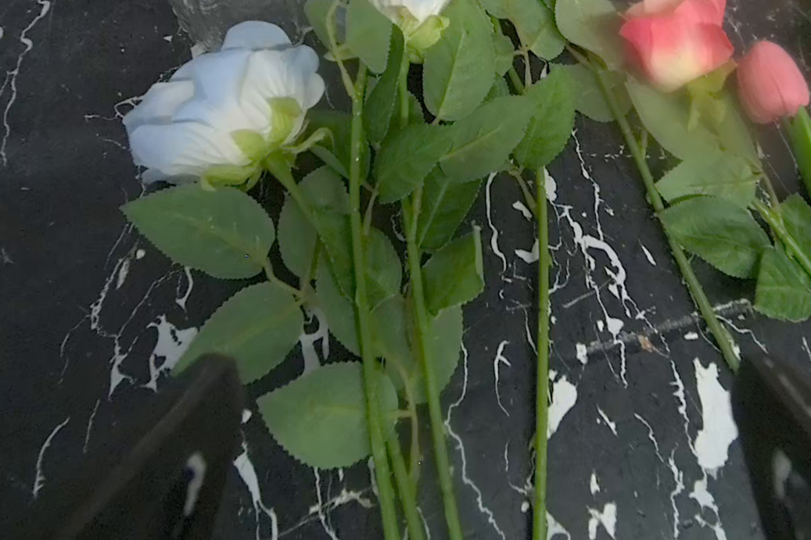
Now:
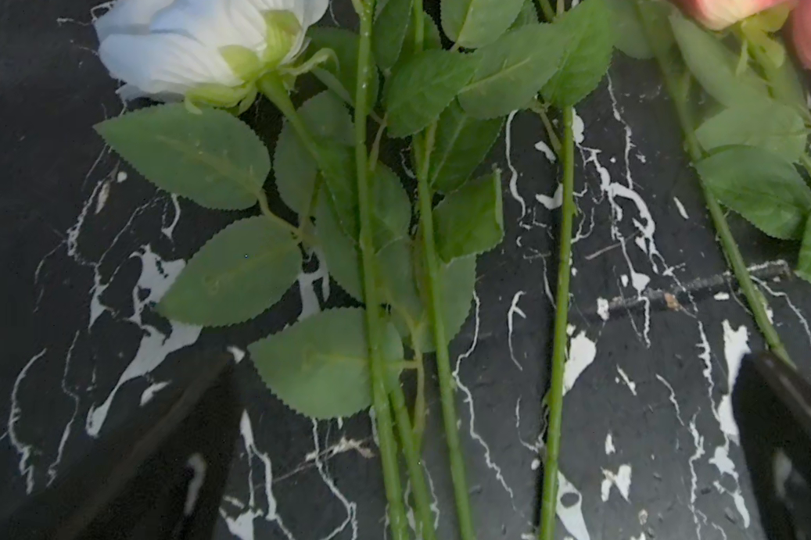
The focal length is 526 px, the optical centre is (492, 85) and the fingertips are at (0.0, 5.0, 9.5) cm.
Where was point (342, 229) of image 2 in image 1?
[340, 289]
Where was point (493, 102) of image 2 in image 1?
[471, 167]
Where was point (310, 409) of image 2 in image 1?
[313, 458]
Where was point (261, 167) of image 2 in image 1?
[266, 237]
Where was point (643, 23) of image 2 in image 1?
[603, 90]
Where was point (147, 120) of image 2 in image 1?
[166, 200]
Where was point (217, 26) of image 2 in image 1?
[229, 114]
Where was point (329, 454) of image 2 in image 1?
[331, 506]
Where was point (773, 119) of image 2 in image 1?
[725, 169]
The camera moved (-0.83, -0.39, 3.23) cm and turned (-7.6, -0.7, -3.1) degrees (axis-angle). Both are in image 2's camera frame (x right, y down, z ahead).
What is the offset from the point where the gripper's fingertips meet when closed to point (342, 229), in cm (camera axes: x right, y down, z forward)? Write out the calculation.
Match in image 1: (340, 289)
Lens distortion: small, but non-square pixels can throw off triangulation
Estimated depth ~ 20.5 cm
Right of the camera ~ -5.8 cm
Down from the camera ~ 5.3 cm
From the fingertips = (right, down, depth) - fingertips = (-5.8, 5.3, 20.5) - (0.0, 5.0, 9.5) = (-5.8, 0.3, 11.0) cm
Between the fingers? no
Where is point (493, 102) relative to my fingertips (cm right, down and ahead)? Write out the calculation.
Match in image 1: (471, 167)
Lens distortion: small
With the camera's turn undone = (471, 167) rotated by (7.6, 0.7, 3.1) degrees = (475, 96)
Shift in x = 475 - 493 = -18 px
Pixels from centre = 475 - 492 = -17 px
Depth = (focal length * move right - pixels from centre * move ahead) / shift = (526 * (-0.83) - (-17) * 3.23) / (-18) = (-436.58 - (-54.91)) / (-18) = -381.67 / (-18) = 21.2 cm
Right of the camera = (x - centre x) * depth / focal length = (493 - 492) * 21.2 / 526 = 0.0 cm
Down from the camera = (y - centre y) * depth / focal length = (102 - 85) * 21.2 / 526 = 0.7 cm
From the fingertips = (right, down, depth) - fingertips = (0.0, 0.7, 21.2) - (0.0, 5.0, 9.5) = (0.0, -4.3, 11.7) cm
Between the fingers? no
